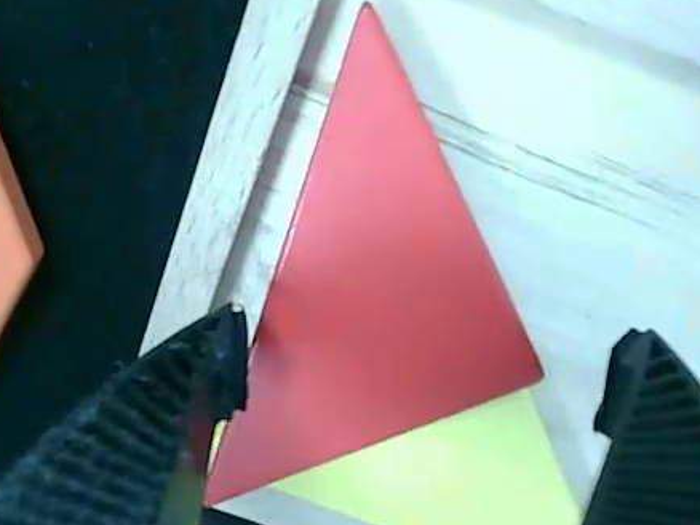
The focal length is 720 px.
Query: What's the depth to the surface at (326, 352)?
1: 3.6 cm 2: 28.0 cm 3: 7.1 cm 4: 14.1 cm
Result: 4
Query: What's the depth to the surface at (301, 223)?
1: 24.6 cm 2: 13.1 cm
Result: 2
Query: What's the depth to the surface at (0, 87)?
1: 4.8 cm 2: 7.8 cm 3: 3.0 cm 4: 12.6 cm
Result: 4
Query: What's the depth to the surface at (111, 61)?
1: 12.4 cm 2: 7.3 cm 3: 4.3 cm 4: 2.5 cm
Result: 1
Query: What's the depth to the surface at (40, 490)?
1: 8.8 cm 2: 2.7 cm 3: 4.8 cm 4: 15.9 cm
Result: 1
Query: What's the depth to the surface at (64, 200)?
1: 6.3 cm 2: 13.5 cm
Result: 2
